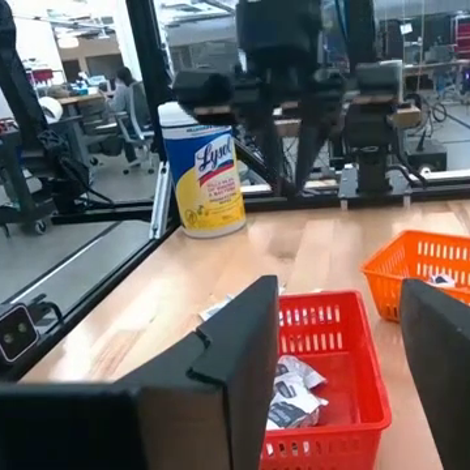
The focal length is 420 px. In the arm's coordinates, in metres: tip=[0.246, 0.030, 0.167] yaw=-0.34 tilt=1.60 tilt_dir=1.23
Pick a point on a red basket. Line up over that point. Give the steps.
Red basket: pixel (325, 328)
Going straight down, the gripper lands: below the image
Offset right in the image ≈ -0.002 m
Offset up in the image ≈ 0.234 m
Image right, in the arm's axes = (cos(yaw), sin(yaw)) = (cos(-0.34), sin(-0.34)) = (0.943, -0.333)
Image up, in the arm's axes = (-sin(yaw), cos(yaw)) = (0.333, 0.943)
Move = offset right × image right + offset up × image up = -0.002 × (0.943, -0.333) + 0.234 × (0.333, 0.943) = (0.076, 0.221) m
Target = tip + move = (0.246, 0.030) + (0.076, 0.221) = (0.322, 0.251) m
Distance to move = √(0.076² + 0.221²) = 0.234 m
Lined up already (within 0.02 m)? 0.234 ≥ 0.02, so no
